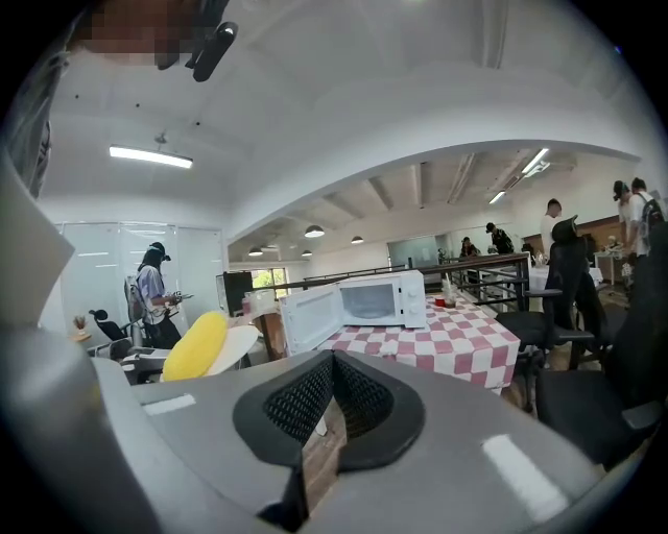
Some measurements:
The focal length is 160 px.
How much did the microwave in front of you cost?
I can't tell the microwave's price from this photo.
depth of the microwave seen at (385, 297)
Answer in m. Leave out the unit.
0.76
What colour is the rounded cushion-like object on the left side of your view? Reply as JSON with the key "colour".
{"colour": "yellow"}
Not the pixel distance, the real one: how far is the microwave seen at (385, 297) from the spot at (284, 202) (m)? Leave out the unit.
2.09
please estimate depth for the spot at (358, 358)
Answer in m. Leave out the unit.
0.09
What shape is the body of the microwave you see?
The microwave's body is a rectangular box.
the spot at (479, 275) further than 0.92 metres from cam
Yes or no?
yes
